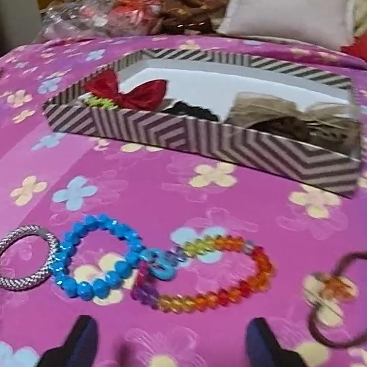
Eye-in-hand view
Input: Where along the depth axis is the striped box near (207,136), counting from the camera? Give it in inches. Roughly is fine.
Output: 10 inches.
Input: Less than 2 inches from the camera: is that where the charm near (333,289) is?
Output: nope
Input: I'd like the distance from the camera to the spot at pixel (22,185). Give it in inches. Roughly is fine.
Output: The depth is 10 inches.
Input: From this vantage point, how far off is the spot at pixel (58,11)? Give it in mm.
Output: I'd estimate 850 millimeters.
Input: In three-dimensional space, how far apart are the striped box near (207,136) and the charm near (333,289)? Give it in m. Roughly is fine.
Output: My estimate is 0.15 meters.
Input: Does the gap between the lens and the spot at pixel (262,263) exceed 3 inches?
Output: yep
